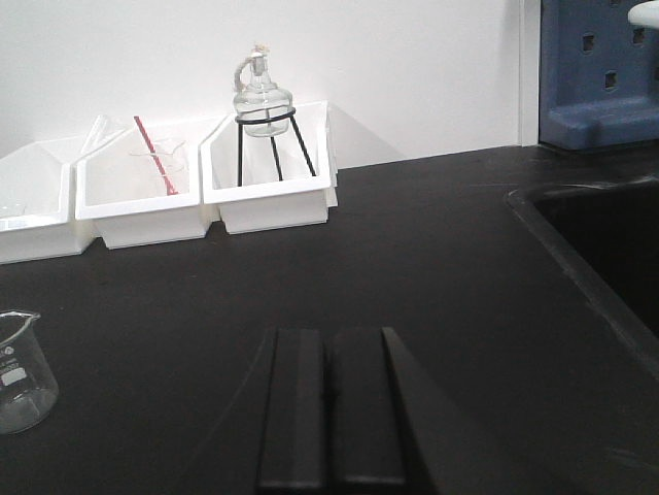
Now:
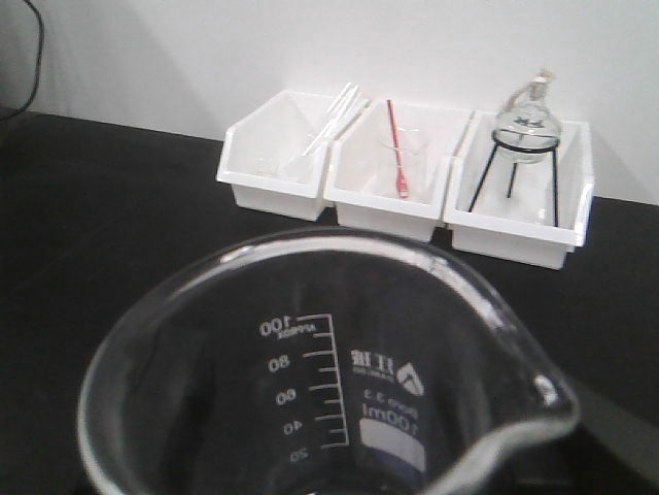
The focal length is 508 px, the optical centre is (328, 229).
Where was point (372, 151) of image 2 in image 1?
[133, 170]
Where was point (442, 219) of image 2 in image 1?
[203, 202]
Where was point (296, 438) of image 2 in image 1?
out of view
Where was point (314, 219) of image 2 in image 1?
[79, 251]
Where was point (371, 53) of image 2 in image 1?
[110, 81]
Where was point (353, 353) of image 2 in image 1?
out of view
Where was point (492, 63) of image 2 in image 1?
[228, 66]
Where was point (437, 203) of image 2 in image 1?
[195, 190]
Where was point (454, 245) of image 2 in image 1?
[228, 231]
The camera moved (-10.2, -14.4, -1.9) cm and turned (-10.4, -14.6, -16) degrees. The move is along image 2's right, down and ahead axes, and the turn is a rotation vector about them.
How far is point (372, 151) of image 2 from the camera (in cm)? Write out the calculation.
Match in image 1: (133, 170)
Lens distortion: small
With the camera's turn undone = (133, 170) rotated by (10.4, 14.6, 16) degrees = (300, 46)
Disparity in y = 46 - 151 = -105 px
Pixels from centre = 46 - 229 = -183 px
Depth = (focal length * move down - pixels from centre * move ahead) / disparity = (508 * (-14.4) - (-183) * (-1.9)) / (-105) = (-7315.2 - 347.7) / (-105) = -7662.9 / (-105) = 73.0 cm
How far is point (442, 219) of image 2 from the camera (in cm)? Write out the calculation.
Match in image 1: (203, 202)
Lens distortion: small
With the camera's turn undone = (203, 202) rotated by (10.4, 14.6, 16) degrees = (357, 94)
Disparity in y = 94 - 219 = -125 px
Pixels from centre = 94 - 229 = -135 px
Depth = (focal length * move down - pixels from centre * move ahead) / disparity = (508 * (-14.4) - (-135) * (-1.9)) / (-125) = (-7315.2 - 256.5) / (-125) = -7571.7 / (-125) = 60.6 cm
